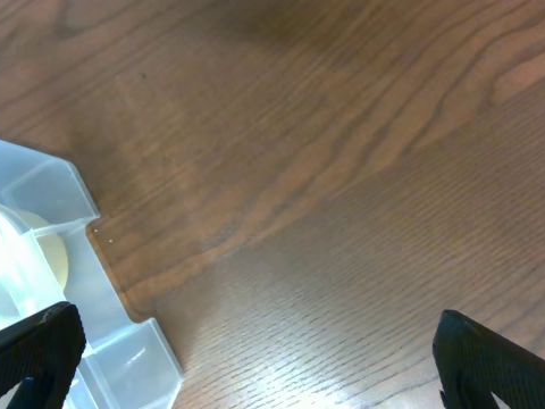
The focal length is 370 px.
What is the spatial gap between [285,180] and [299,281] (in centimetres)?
8.5

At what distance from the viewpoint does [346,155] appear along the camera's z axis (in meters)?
0.30

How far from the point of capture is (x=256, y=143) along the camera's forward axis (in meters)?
0.31

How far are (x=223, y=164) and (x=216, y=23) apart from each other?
0.12 metres

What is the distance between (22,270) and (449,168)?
0.997ft

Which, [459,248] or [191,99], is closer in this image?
[459,248]

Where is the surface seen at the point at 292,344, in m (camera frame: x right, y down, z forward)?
(0.017, 0.119, 0.313)

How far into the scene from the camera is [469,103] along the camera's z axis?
0.29 m

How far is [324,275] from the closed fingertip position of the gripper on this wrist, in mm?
220

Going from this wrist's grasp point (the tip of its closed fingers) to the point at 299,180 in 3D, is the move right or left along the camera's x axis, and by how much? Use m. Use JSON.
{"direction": "right", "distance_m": 0.027}

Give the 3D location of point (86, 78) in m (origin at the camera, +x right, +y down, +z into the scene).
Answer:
(-0.170, -0.115, 0.327)

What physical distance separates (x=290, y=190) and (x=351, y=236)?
0.206 feet

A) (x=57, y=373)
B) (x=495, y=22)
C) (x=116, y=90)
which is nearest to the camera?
(x=57, y=373)

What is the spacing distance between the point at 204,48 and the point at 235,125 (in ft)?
0.24

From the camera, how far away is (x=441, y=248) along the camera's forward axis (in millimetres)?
297

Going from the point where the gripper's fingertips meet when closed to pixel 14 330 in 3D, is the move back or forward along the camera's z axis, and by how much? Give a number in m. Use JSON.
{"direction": "back", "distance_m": 0.023}

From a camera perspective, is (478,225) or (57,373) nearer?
(57,373)

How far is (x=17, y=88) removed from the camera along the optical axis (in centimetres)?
33.5

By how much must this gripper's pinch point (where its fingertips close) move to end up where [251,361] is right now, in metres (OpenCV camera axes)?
(-0.013, 0.101, 0.222)

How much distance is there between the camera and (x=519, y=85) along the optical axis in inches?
11.33

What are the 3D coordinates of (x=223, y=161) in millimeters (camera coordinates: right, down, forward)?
(-43, -37, 315)

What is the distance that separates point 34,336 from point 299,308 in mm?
255

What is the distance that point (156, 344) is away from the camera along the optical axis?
1.064 ft

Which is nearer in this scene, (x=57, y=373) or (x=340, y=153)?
(x=57, y=373)

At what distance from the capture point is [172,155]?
32.0 cm

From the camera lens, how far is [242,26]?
31.0 centimetres

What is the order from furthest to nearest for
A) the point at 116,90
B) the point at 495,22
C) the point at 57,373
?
1. the point at 116,90
2. the point at 495,22
3. the point at 57,373
